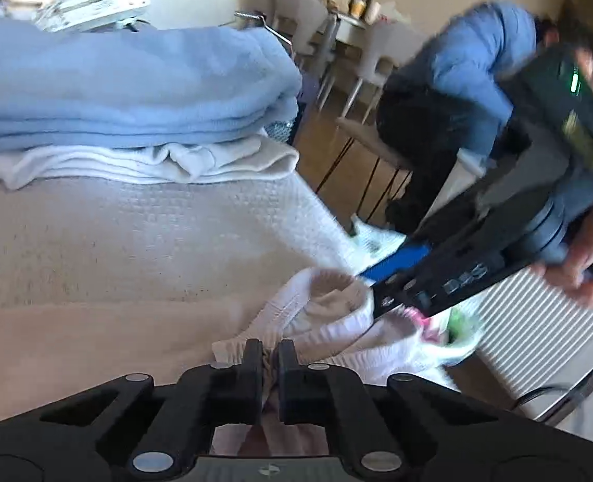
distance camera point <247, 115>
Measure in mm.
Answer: 292mm
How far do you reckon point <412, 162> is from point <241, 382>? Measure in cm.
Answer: 104.6cm
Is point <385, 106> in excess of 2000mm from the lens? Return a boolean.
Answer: False
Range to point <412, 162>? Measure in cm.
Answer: 105.1cm
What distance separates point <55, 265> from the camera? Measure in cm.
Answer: 18.6cm
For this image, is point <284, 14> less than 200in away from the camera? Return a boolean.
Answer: True
